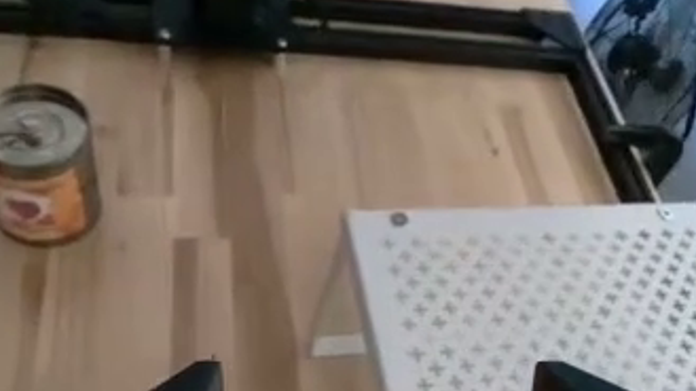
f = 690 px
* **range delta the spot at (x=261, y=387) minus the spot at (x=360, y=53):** -23.7 centimeters
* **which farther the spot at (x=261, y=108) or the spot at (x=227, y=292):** the spot at (x=261, y=108)
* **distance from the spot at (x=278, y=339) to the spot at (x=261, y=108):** 23.1 centimeters
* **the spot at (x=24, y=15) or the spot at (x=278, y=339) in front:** the spot at (x=278, y=339)
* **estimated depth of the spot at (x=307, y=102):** 64.6 centimeters
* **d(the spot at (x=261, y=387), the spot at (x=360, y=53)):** 36.7 centimeters
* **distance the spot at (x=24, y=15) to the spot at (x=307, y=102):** 26.4 centimeters
